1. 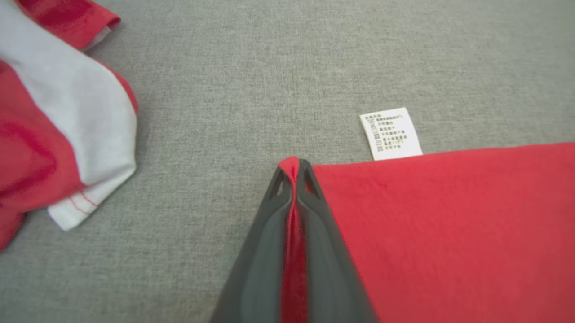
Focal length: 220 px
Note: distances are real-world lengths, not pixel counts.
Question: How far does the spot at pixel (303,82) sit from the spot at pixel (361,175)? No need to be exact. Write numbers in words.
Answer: six centimetres

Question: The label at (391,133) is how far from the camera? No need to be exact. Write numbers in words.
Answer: eleven centimetres

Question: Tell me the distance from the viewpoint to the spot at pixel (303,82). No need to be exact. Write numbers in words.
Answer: thirteen centimetres

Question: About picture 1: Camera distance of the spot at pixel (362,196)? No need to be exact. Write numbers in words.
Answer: ten centimetres

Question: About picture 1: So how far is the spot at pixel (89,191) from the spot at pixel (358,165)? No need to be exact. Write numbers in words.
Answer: thirteen centimetres

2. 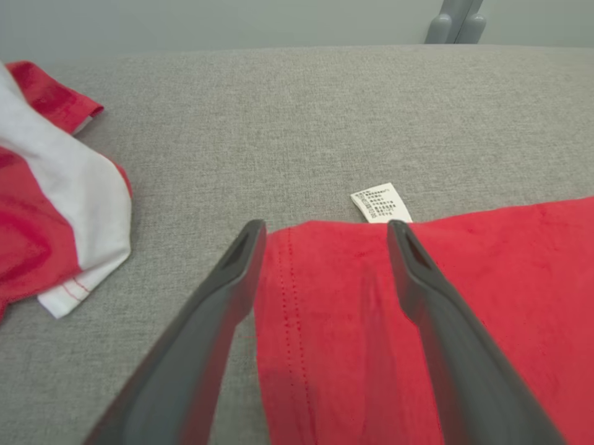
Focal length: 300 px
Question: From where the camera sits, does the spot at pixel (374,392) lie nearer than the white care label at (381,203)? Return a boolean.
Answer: true

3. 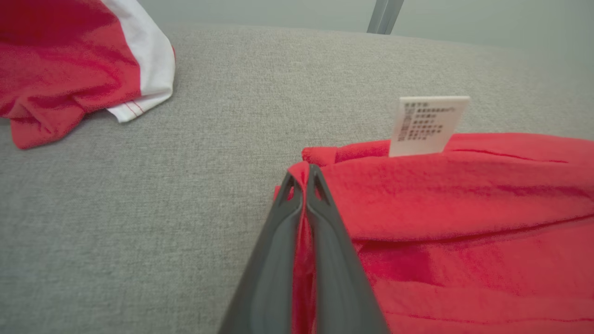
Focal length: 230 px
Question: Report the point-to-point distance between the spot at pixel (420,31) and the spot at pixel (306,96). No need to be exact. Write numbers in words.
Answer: sixty-five centimetres

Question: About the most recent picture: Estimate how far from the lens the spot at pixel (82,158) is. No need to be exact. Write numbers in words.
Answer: fourteen centimetres

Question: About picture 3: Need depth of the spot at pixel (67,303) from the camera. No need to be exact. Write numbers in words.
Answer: nine centimetres

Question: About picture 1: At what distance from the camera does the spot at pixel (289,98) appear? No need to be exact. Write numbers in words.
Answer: twelve centimetres

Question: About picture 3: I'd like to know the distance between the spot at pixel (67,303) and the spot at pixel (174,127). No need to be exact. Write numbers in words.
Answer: eleven centimetres

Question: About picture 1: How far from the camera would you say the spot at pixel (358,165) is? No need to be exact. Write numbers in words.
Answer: eleven centimetres

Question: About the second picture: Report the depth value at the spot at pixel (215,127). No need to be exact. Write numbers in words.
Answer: twenty centimetres

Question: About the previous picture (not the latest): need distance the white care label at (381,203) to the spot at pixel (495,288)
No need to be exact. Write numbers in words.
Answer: seven centimetres

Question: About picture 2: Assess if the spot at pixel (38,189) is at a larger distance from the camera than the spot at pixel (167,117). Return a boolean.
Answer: false

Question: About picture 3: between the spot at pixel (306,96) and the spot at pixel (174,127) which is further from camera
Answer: the spot at pixel (306,96)

